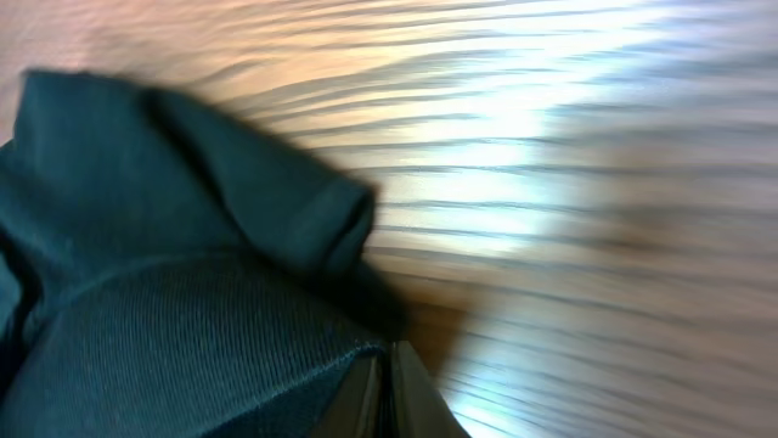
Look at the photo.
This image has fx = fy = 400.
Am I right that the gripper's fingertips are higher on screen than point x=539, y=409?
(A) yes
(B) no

A

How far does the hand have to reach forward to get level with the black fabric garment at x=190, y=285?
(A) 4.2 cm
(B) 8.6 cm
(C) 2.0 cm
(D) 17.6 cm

A

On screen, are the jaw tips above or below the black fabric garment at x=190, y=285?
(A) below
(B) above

A

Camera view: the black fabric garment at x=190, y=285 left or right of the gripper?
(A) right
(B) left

B

